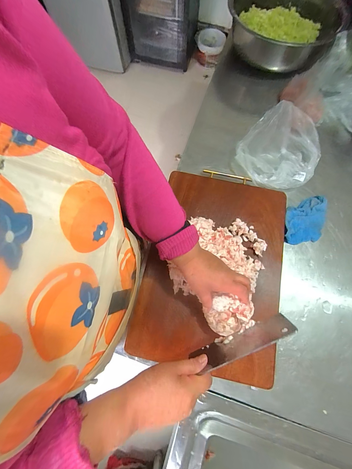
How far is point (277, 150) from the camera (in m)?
0.544
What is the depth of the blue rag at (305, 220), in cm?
55.7
